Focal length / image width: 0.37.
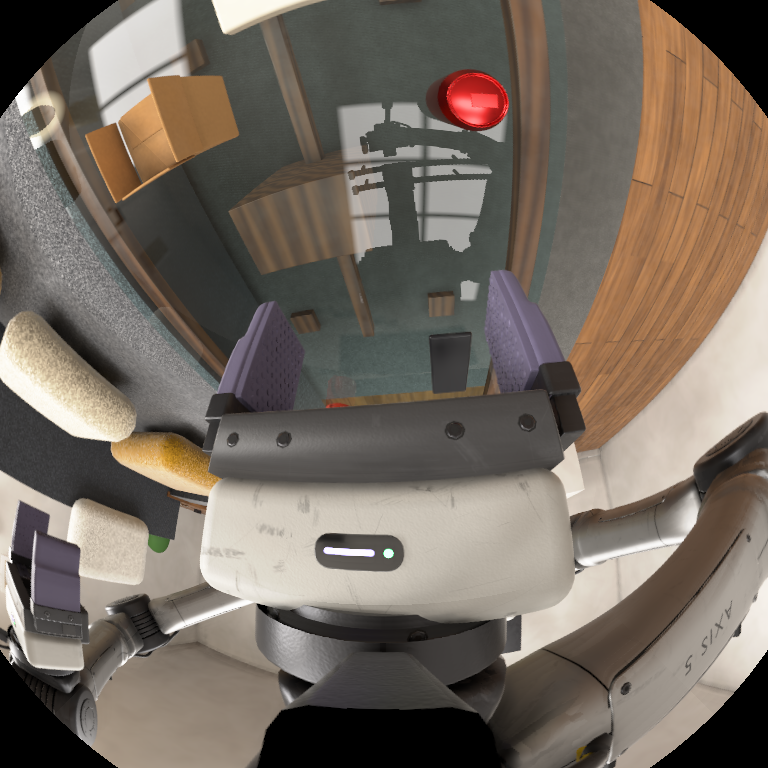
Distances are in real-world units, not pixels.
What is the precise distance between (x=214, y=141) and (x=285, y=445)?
35.0cm

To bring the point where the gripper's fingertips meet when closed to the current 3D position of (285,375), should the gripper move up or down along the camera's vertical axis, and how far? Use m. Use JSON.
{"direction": "down", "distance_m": 0.029}

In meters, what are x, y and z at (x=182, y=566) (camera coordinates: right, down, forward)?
(-2.607, 2.362, 2.434)

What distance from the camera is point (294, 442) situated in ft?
0.225

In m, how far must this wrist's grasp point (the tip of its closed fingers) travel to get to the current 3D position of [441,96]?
0.220

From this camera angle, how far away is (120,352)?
0.630 meters

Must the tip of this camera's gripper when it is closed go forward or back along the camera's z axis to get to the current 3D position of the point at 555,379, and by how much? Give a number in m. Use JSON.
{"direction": "back", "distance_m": 0.057}

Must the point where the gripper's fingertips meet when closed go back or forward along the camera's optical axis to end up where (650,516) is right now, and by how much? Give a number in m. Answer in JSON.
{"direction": "forward", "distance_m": 0.051}

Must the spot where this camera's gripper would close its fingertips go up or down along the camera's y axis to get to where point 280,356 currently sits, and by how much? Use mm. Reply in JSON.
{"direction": "down", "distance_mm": 20}

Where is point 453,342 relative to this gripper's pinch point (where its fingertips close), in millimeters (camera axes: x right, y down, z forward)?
(142, -53, 435)

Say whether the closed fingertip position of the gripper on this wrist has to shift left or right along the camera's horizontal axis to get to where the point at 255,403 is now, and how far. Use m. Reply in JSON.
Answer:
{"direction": "left", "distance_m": 0.049}

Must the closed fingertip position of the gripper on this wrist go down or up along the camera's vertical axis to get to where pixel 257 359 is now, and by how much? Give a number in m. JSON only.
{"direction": "down", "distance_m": 0.023}

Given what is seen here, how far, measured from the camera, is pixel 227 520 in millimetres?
58

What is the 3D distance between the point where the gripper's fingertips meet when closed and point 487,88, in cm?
23.2

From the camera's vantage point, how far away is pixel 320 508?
0.188ft

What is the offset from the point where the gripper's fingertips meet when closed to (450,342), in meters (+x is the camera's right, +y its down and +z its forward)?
(0.136, -0.052, 0.435)

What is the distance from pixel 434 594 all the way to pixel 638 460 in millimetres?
3254

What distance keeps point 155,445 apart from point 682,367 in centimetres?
337.8

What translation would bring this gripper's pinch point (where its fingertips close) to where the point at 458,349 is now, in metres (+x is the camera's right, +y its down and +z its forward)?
(0.157, -0.040, 0.452)

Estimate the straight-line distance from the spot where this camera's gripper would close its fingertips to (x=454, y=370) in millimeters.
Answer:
540
